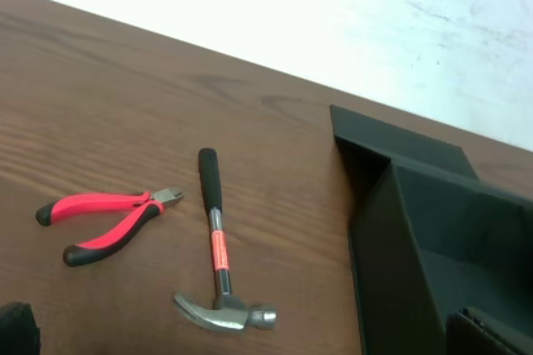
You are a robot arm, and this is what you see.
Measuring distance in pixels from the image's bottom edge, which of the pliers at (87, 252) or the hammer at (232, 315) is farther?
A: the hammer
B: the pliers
B
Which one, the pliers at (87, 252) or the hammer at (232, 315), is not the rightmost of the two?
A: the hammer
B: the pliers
B
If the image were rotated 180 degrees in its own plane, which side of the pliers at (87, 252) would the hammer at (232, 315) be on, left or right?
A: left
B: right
A
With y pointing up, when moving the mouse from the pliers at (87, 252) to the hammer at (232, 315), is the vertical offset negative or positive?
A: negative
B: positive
A
